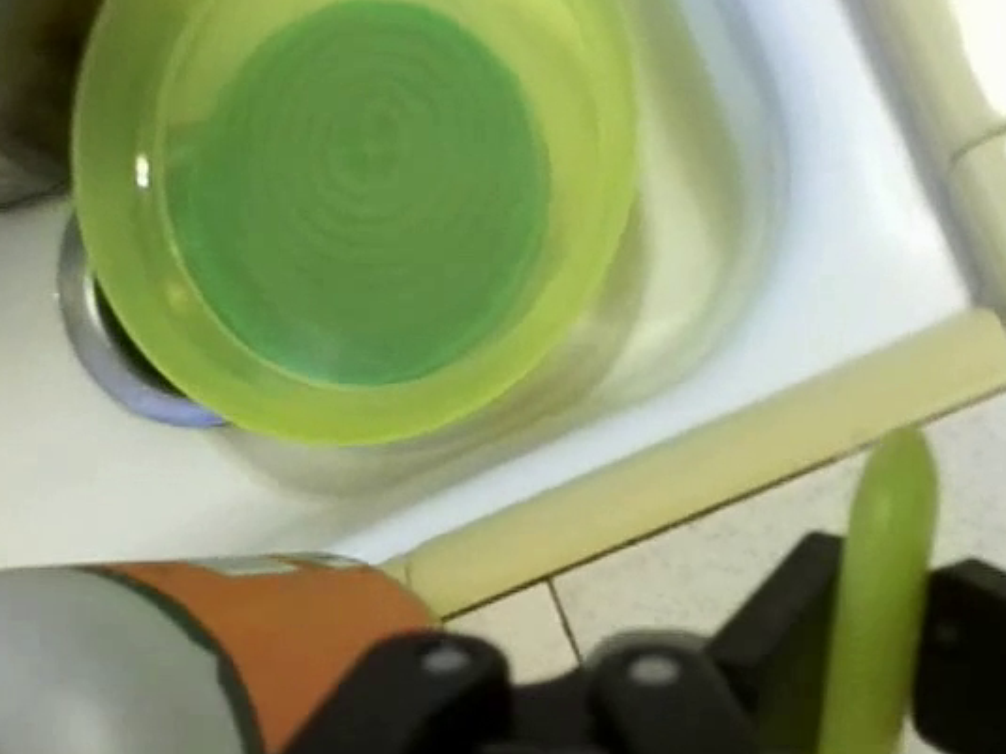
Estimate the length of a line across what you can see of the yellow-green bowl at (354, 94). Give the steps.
Real size ≈ 17.9 cm
Edges: (74, 132), (634, 132)
Apparent size = 634 - 74 = 560 px
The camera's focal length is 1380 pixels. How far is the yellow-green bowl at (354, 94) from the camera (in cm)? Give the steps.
Distance from the camera = focal length × real size / apparent size = 1380 × 17.9 / 560 = 44.1 cm
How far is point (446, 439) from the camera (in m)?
0.465
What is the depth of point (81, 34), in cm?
46.6
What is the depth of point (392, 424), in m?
0.412
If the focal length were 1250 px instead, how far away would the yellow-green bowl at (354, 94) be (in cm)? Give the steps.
Distance from the camera = focal length × real size / apparent size = 1250 × 17.9 / 560 = 40.0 cm
